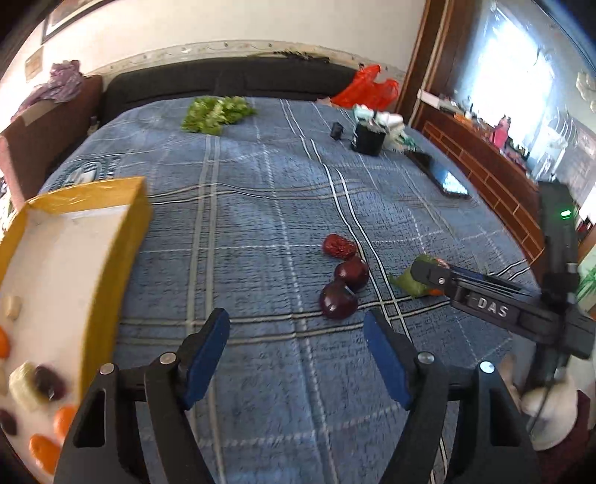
the surface at [372, 332]–the surface at [265, 277] distance: 4.1 inches
the surface at [290, 276]–the surface at [214, 330] distance: 3.9 inches
the surface at [224, 156]–the surface at [174, 310] distance: 8.7 inches
the surface at [290, 276] behind the surface at [174, 310] (depth): 1.4 inches
camera distance difference the surface at [224, 156] vs the surface at [214, 330]: 7.6 inches
